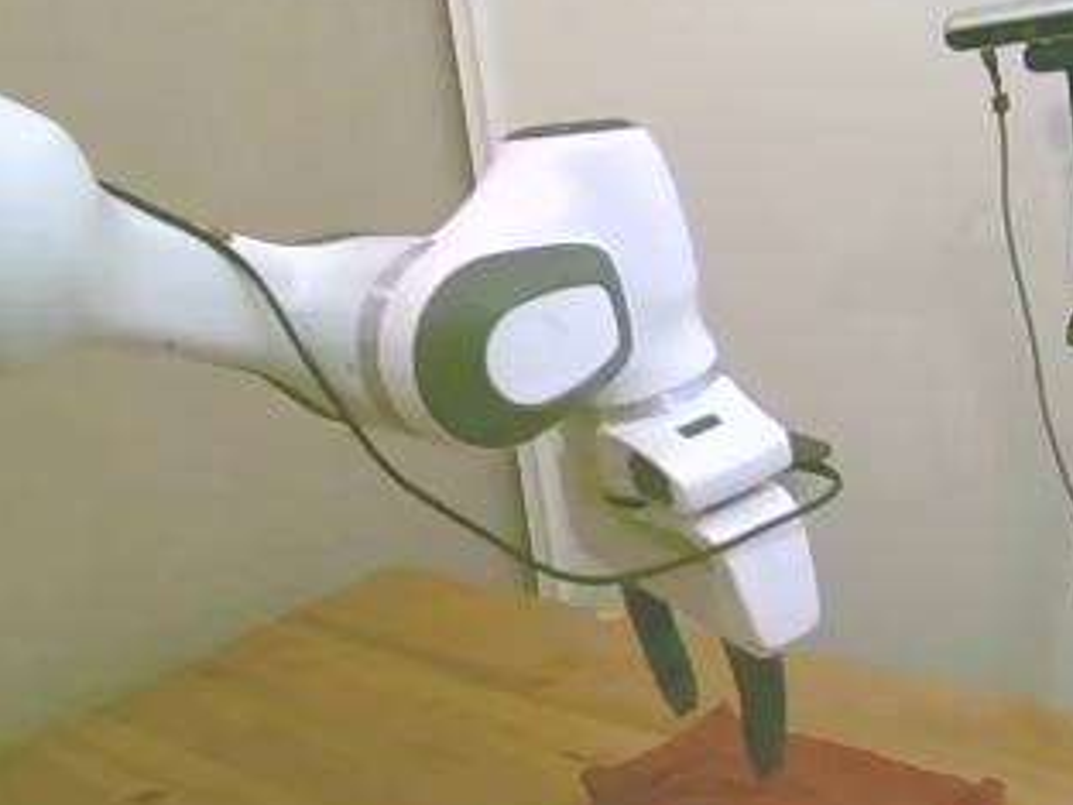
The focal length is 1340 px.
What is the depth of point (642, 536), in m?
0.71
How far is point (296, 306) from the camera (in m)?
0.64
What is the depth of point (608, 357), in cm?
59.8
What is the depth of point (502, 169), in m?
0.61
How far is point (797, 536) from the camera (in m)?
0.62
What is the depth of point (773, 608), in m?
0.62
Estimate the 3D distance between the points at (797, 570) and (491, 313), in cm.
19.0
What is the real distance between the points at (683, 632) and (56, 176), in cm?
44.3
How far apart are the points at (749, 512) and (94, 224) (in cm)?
30.8
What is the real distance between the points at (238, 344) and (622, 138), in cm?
20.3
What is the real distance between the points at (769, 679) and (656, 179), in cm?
25.9
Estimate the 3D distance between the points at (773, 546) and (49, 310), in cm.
32.7
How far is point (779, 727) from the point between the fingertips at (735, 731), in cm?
5.7
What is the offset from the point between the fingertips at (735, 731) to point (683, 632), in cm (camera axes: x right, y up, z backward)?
-2.8, 5.3, -2.1
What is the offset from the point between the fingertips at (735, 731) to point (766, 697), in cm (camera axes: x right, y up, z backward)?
0.9, 3.3, 6.6
